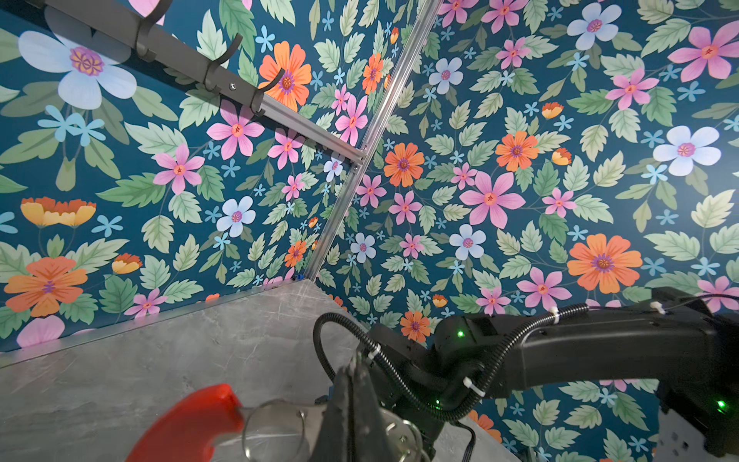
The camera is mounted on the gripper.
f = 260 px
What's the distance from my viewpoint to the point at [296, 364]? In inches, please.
Somewhere near 20.3 inches.
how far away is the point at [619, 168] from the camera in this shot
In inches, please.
Somewhere near 21.2 inches.
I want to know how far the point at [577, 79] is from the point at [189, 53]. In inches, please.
Best guess: 29.4 inches.
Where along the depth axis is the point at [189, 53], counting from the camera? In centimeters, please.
Around 30.9 centimeters.
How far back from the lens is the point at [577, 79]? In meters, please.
About 0.569 meters from the camera.
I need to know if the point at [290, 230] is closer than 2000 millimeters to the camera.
yes
